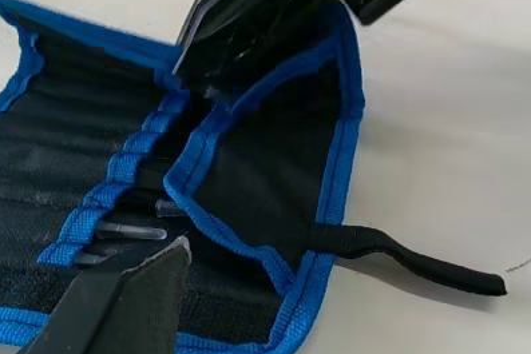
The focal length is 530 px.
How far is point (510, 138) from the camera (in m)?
0.248
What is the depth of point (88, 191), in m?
0.191
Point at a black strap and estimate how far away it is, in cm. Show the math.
Location: (349, 242)
Opposite edges: (309, 230), (503, 283)
Span in the image = sqrt((503 - 309)**2 + (283 - 230)**2) = 201 px
Physical span ~ 6.9 cm
Depth = focal length * physical span / span in the image = 530 * 6.9 / 201 = 18.2 cm
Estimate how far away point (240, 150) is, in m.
0.206
